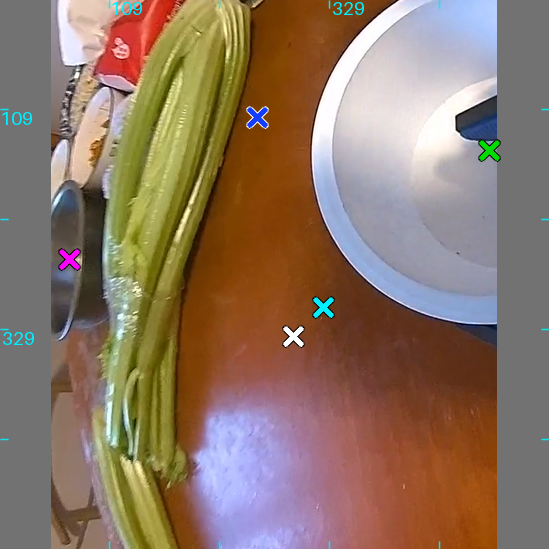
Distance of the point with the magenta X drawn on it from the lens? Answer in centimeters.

43.7

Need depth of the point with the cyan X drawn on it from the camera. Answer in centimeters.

23.9

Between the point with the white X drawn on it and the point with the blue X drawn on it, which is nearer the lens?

point with the white X drawn on it

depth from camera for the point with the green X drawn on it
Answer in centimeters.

12.9

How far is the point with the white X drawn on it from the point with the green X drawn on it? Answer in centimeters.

16.2

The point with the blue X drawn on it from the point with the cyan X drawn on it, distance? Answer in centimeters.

15.0

